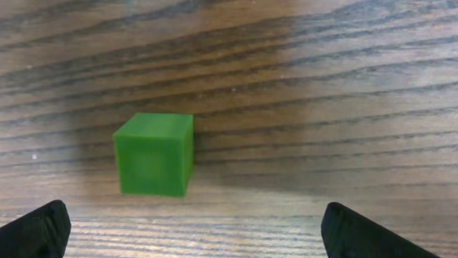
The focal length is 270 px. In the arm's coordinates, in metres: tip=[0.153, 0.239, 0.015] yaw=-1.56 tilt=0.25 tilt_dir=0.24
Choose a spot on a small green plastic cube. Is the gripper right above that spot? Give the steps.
Small green plastic cube: at (152, 155)
Spot straight below the gripper: (207, 172)
Gap right in the picture ~ -0.017 m
Gap up in the picture ~ 0.020 m
Picture right, in the arm's axes = (cos(yaw), sin(yaw)) = (cos(-1.56), sin(-1.56)) = (0.011, -1.000)
Picture up, in the arm's axes = (-sin(yaw), cos(yaw)) = (1.000, 0.011)
Move = gap right * picture right + gap up * picture up = -0.017 * (0.011, -1.000) + 0.020 * (1.000, 0.011) = (0.020, 0.017) m
New position = tip + move = (0.153, 0.239) + (0.020, 0.017) = (0.173, 0.256) m
Distance to move = sqrt(0.020**2 + 0.017**2) = 0.026 m
Lined up (within 0.02 m)? 0.026 >= 0.02, so no
